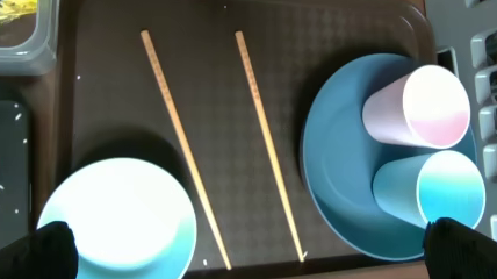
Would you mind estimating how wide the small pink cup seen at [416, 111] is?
68 millimetres
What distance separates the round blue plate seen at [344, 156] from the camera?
402 millimetres
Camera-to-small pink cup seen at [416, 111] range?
363 millimetres
